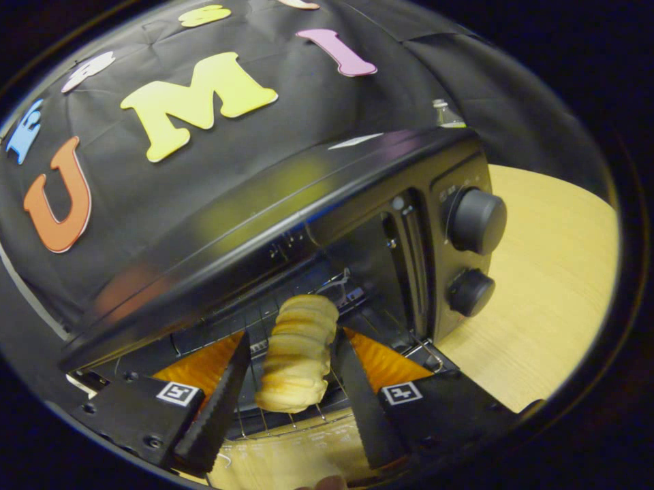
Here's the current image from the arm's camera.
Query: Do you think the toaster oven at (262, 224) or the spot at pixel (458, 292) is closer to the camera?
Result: Going with the toaster oven at (262, 224).
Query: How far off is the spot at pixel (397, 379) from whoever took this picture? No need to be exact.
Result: Approximately 8cm.
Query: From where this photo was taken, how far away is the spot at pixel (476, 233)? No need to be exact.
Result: Around 9cm.
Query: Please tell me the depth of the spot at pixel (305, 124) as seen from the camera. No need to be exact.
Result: Maybe 43cm.
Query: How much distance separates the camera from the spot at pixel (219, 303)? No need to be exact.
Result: About 6cm.
